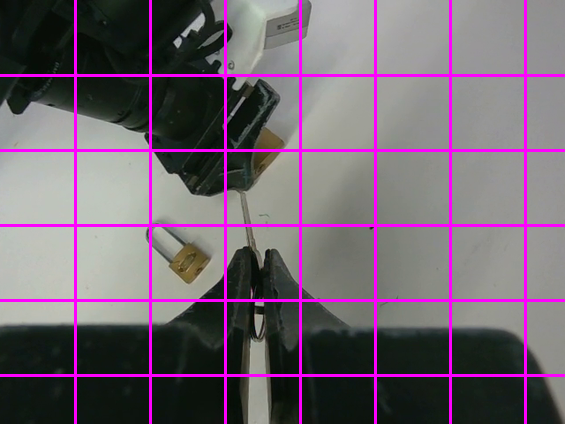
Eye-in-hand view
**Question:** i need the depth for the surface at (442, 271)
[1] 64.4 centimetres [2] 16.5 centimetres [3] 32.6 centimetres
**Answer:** 3

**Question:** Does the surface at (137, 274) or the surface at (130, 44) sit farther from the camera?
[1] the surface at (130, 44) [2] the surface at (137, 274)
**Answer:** 2

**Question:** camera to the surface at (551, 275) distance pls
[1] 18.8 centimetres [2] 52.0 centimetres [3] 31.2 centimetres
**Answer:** 3

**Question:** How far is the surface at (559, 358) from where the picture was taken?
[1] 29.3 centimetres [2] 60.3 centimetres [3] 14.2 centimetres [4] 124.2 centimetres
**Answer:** 1

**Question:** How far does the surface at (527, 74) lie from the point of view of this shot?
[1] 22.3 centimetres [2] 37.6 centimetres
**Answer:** 2

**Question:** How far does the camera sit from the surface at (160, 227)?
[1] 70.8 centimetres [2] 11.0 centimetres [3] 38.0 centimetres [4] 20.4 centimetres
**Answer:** 3

